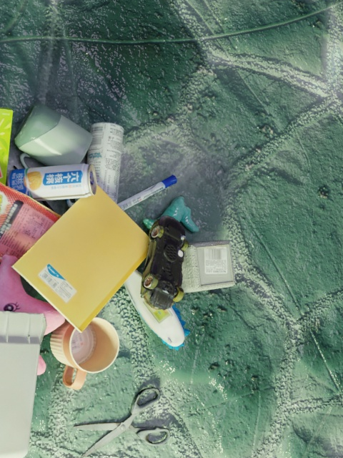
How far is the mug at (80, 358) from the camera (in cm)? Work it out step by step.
Edge pixels: (70, 324), (70, 388)
Actual size parallel to the image plane ≈ 10.2 cm
Apparent size = 388 − 324 = 64 px
Focal length ≈ 660 px
Distance = focal length × actual size ÷ apparent size = 660 × 10.2 ÷ 64 = 105.2 cm
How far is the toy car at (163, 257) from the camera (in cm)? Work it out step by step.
Edge pixels: (166, 215), (161, 309)
Actual size parallel to the image plane ≈ 15.0 cm
Apparent size = √((166 − 161)² + (309 − 215)²) = 94 px
Distance = focal length × actual size ÷ apparent size = 660 × 15.0 ÷ 94 = 105.3 cm
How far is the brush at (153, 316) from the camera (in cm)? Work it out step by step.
Edge pixels: (175, 199), (174, 349)
Actual size parallel to the image plane ≈ 24.9 cm
Apparent size = √((175 − 174)² + (349 − 199)²) = 150 px
Distance = focal length × actual size ÷ apparent size = 660 × 24.9 ÷ 150 = 109.6 cm
